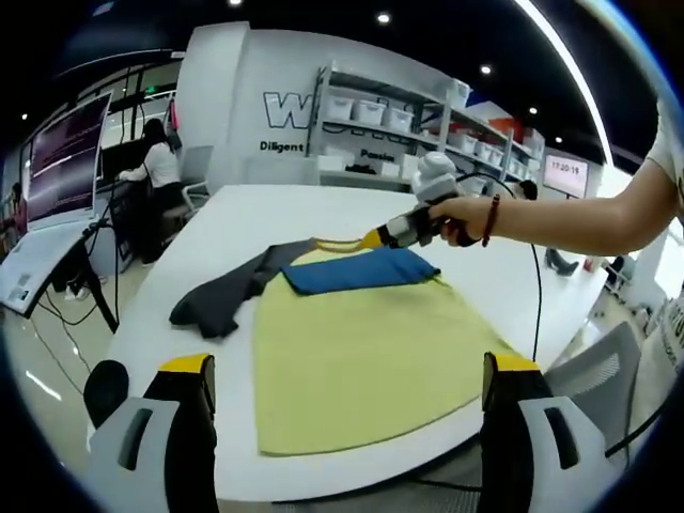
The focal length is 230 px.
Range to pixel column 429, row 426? Approx. 6.8 in.
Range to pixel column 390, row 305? Approx. 13.9 in.
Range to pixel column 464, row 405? Approx. 7.6 in.
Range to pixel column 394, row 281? Approx. 16.3 in.
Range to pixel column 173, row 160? Approx. 55.0 in.
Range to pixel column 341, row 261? Approx. 17.9 in.
